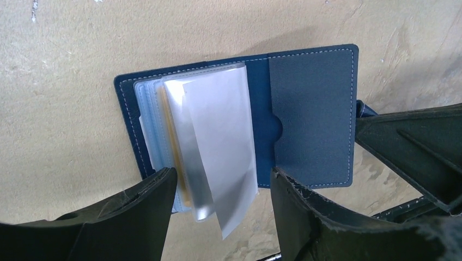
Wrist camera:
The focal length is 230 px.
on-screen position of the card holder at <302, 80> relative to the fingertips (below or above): Above.
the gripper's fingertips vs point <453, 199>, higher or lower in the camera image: Higher.
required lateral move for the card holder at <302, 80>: Right.
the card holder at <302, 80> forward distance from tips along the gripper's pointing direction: 0.047 meters.
